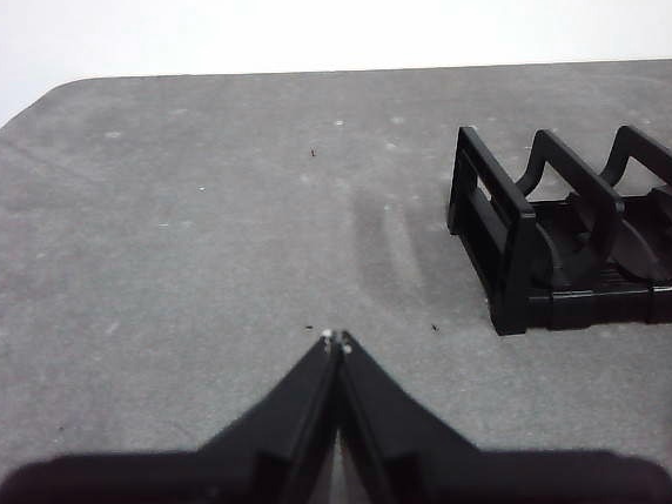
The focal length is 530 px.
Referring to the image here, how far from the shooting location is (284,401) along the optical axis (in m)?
0.094

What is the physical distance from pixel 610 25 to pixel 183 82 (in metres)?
0.583

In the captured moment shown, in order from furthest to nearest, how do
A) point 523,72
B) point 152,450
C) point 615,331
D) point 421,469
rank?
point 523,72 > point 615,331 > point 152,450 > point 421,469

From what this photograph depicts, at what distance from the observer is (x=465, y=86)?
2.192ft

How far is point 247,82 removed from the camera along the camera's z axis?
697mm

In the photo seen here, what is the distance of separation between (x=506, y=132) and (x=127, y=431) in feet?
1.484

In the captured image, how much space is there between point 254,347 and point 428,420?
21.6 cm

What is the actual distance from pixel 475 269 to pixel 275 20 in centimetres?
50.5

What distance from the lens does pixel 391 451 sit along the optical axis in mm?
77

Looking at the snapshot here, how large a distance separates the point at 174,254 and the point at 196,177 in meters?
0.118

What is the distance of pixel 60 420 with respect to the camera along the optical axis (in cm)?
25.6

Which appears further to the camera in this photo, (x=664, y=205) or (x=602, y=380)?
(x=664, y=205)

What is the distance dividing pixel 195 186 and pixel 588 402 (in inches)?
13.14

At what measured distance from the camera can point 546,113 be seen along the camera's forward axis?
0.586 metres

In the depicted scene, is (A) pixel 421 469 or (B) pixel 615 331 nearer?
(A) pixel 421 469

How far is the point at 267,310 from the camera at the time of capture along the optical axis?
319mm

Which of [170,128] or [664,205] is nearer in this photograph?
[664,205]

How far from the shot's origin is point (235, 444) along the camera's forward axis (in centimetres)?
8.0

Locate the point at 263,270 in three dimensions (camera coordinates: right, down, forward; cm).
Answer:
(-4.8, 1.2, 35.2)

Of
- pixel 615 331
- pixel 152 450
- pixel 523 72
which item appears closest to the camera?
pixel 152 450

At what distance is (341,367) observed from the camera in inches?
4.31

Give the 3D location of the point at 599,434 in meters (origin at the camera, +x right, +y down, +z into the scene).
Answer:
(0.120, 0.083, 0.245)

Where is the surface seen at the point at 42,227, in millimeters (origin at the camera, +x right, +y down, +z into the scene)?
(-218, -18, 400)
